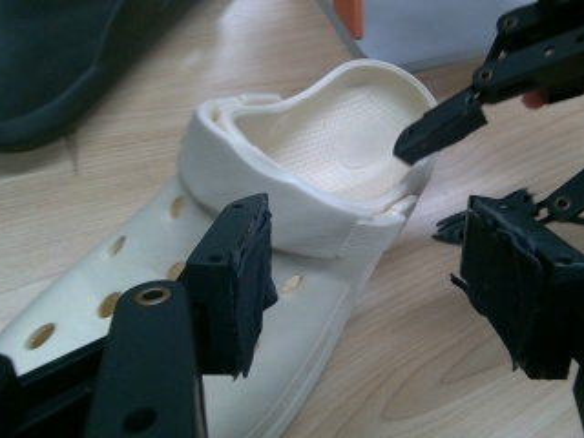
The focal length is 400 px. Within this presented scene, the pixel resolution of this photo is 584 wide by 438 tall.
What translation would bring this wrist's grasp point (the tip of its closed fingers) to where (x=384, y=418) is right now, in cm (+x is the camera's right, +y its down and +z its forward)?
(2.7, 9.9, 8.7)

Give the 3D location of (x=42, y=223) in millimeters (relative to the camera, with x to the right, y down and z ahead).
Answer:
(-126, 2, 213)

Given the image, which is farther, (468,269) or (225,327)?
(468,269)

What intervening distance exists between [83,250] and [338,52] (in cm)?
22.3

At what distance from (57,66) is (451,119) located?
0.673 feet

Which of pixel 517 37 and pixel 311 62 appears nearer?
pixel 517 37

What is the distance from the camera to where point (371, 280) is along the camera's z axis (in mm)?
227

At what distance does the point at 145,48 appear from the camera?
10.71 inches

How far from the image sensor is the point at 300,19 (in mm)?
312

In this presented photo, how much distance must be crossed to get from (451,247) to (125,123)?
21.5cm

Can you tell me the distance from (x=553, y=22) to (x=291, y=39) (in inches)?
7.52

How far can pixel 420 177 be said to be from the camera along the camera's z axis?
19.1 centimetres

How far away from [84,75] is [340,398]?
22.0 centimetres

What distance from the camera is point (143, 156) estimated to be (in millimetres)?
239

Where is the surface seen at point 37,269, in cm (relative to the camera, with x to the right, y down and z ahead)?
(-12.3, 2.4, 20.4)

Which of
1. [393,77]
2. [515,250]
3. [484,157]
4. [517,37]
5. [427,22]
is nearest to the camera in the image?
[515,250]

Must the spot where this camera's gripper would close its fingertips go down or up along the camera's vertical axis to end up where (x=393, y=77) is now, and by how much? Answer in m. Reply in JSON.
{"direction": "up", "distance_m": 0.086}

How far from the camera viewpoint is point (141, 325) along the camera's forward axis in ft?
0.21

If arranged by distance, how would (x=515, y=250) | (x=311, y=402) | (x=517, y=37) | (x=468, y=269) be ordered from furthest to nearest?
(x=311, y=402) → (x=517, y=37) → (x=468, y=269) → (x=515, y=250)

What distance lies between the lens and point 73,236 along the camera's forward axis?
0.699ft

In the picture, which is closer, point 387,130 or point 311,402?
point 311,402

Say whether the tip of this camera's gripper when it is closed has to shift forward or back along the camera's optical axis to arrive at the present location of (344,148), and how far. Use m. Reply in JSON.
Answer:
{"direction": "forward", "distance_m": 0.116}

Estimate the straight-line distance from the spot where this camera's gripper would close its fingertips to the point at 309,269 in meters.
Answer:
0.05

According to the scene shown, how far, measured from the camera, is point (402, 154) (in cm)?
17.5

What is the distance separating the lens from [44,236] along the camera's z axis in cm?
21.1

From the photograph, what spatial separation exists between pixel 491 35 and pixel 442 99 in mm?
95

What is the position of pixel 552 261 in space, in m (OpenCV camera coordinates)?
(0.046, 0.008, 0.065)
